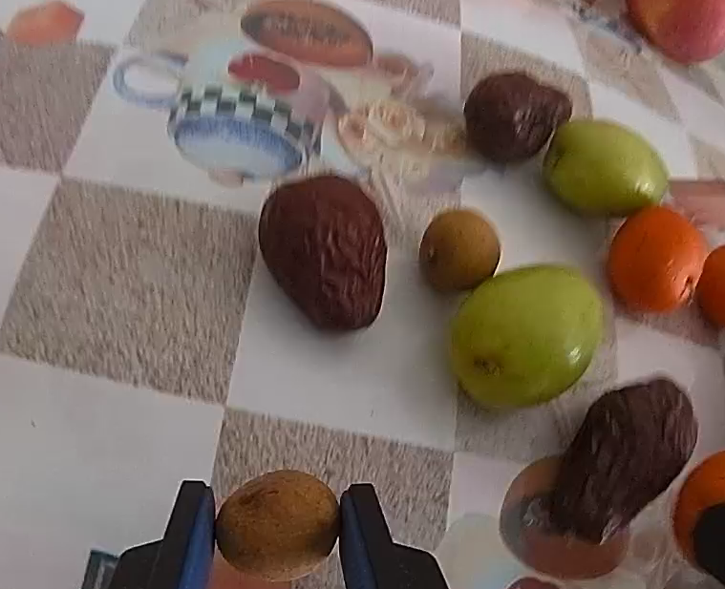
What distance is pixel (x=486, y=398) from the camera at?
159 mm.
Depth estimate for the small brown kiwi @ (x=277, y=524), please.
112 mm.
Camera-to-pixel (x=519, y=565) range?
157 mm.
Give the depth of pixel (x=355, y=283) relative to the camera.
155 mm.
